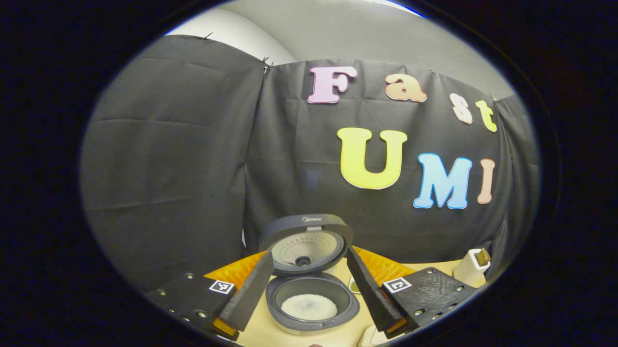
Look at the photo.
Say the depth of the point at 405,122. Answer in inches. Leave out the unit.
25.8
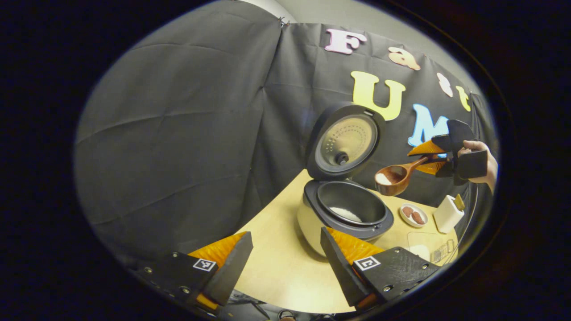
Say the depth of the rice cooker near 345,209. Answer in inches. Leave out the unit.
18.2
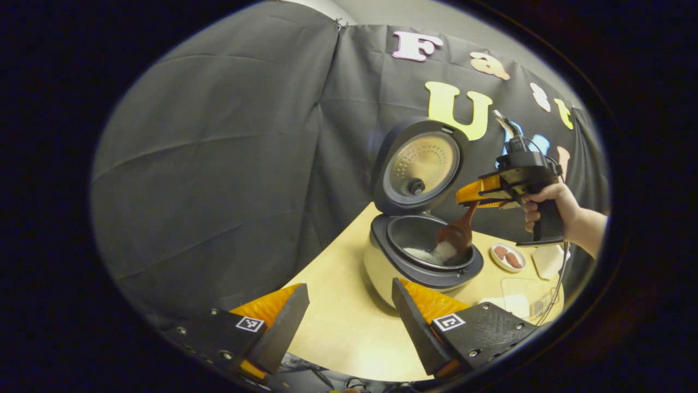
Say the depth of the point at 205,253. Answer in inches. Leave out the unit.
19.0
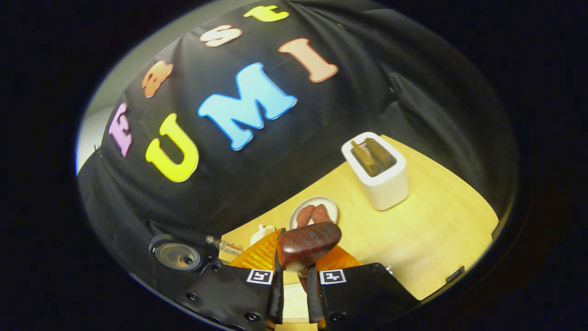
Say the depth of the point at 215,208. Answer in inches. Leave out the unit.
27.5
